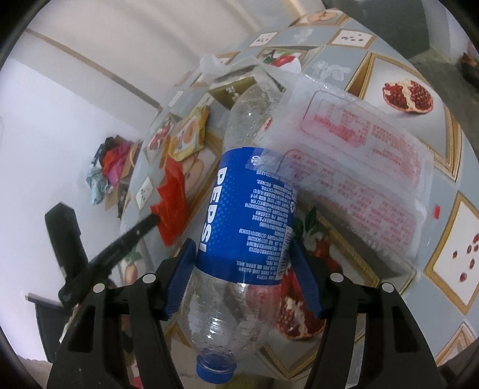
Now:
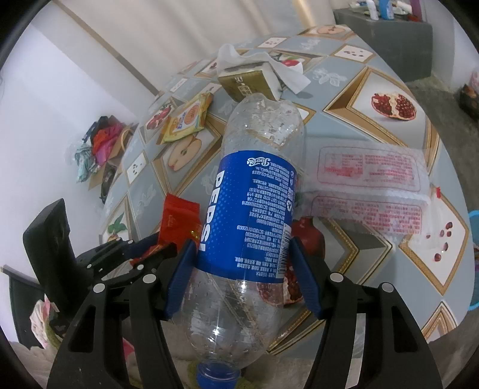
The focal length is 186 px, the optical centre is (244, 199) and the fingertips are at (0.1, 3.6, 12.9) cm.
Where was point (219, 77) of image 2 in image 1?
[210, 90]
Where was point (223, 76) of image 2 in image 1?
[214, 88]
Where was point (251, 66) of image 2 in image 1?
[241, 73]
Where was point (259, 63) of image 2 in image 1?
[249, 68]
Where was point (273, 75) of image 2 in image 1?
[268, 78]
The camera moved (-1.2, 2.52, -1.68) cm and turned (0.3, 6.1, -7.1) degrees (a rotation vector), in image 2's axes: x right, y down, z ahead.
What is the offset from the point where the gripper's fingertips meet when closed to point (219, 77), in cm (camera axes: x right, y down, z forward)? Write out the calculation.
Same point in image 1: (210, 90)
Lens distortion: too large to triangulate
Depth ≈ 20.6 cm
Right of the camera ≈ -3.2 cm
Down from the camera ≈ -16.0 cm
Offset = (right, down, depth) − fingertips = (-3.2, -16.0, 20.6) − (0.1, 3.6, 12.9) = (-3.3, -19.6, 7.7) cm
Would the fingertips close on that exact spot? no
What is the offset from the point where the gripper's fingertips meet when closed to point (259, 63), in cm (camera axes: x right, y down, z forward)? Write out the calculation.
Same point in image 1: (249, 68)
Lens distortion: too large to triangulate
Depth ≈ 17.3 cm
Right of the camera ≈ 1.7 cm
Down from the camera ≈ -15.7 cm
Offset = (right, down, depth) − fingertips = (1.7, -15.7, 17.3) − (0.1, 3.6, 12.9) = (1.6, -19.3, 4.4) cm
Would the fingertips close on that exact spot? no
